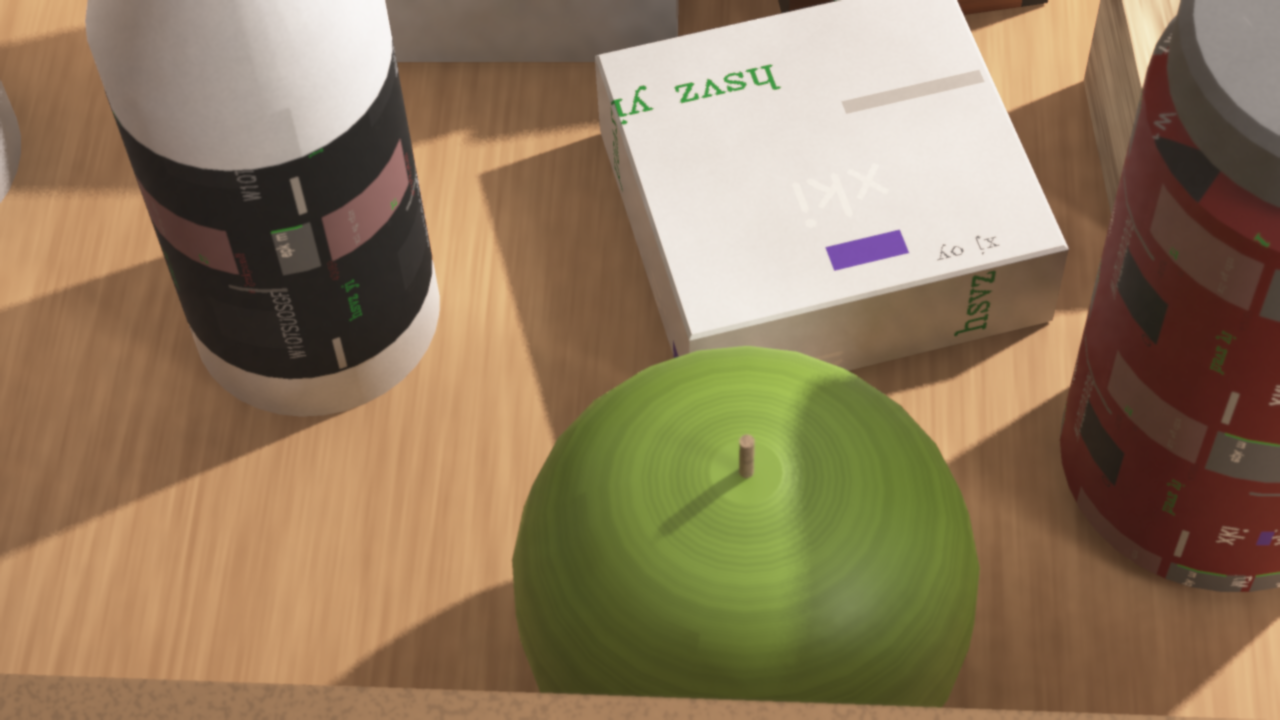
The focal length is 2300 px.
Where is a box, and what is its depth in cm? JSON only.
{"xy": [829, 184], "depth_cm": 47.9}
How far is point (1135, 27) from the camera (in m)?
0.479
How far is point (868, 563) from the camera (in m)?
0.383
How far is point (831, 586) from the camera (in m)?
0.380
